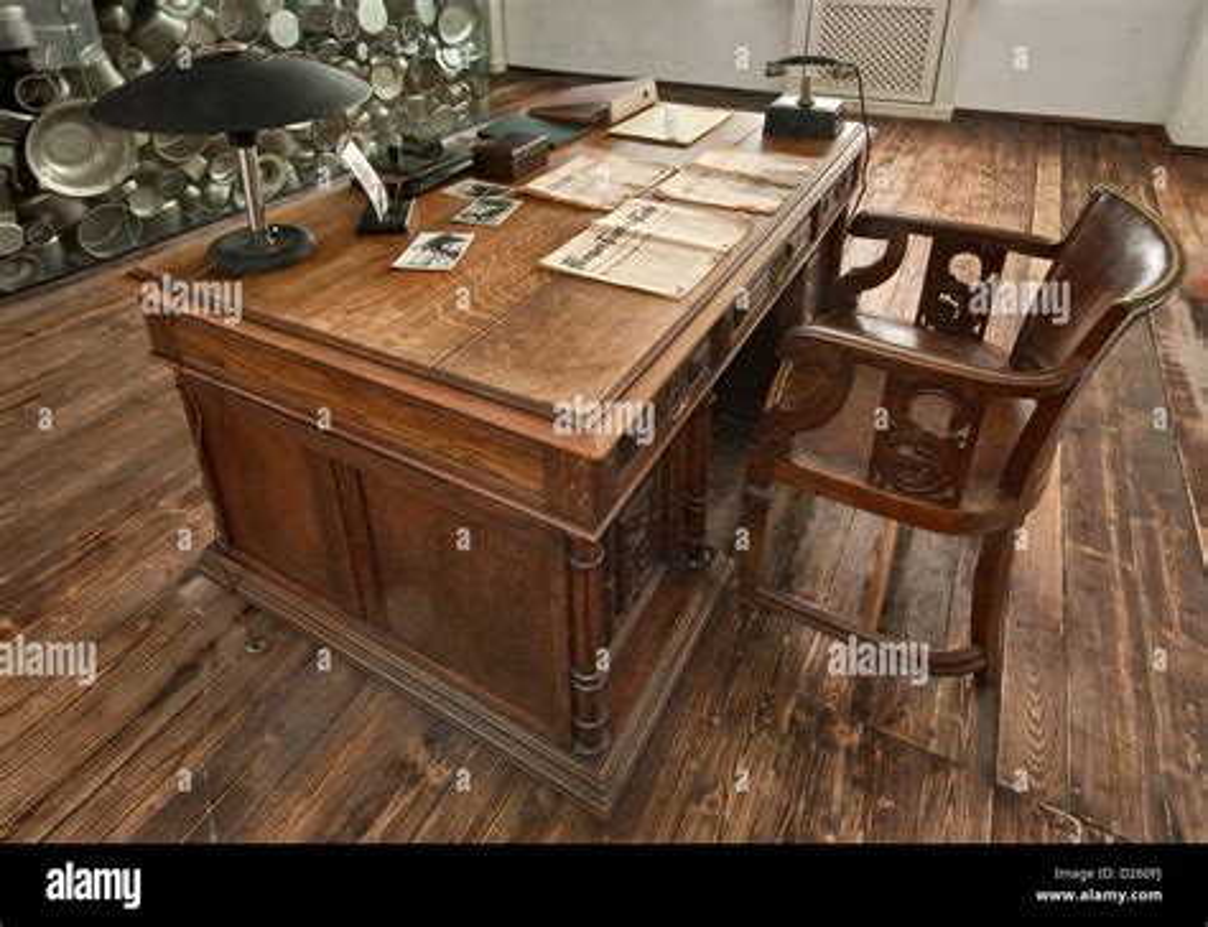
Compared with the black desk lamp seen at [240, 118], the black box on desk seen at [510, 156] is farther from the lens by 0.67 m.
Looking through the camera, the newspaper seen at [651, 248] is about 2.24 m away.
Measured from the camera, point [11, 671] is 2.53 m away.
